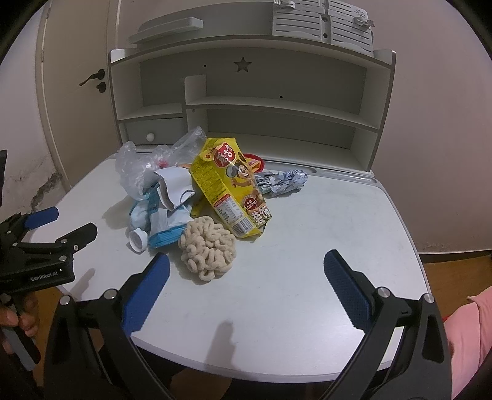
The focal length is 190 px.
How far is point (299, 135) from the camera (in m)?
0.543
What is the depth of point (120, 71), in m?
0.373
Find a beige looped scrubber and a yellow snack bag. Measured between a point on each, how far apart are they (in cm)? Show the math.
Beige looped scrubber: at (208, 248), depth ≈ 20.4 cm
Yellow snack bag: at (231, 188), depth ≈ 25.5 cm
Difference across the image ≈ 7.3 cm
Depth difference = 25.5 − 20.4 = 5.1 cm
Distance = √(difference across the image² + depth difference²) = √(7.3² + 5.1²) = 8.9 cm
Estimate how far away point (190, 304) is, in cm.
18.2
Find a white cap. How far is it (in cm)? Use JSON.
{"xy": [137, 240], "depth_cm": 22.6}
